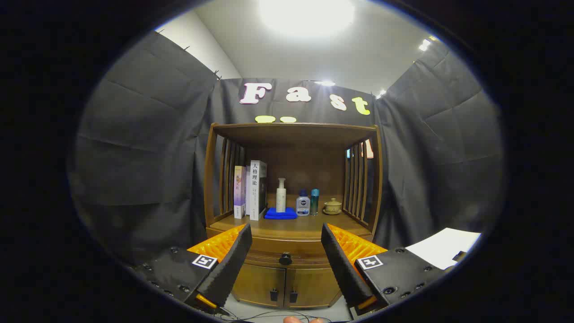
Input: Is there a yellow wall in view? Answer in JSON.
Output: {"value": false}
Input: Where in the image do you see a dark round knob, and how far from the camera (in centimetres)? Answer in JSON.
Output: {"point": [284, 259], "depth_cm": 35.0}
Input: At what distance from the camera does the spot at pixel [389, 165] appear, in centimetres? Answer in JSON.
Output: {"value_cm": 108.4}
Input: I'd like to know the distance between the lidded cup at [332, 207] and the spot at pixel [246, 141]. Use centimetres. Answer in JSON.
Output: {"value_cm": 51.0}
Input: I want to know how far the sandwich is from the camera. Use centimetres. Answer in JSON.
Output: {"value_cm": null}
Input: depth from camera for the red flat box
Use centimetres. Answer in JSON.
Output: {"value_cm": null}
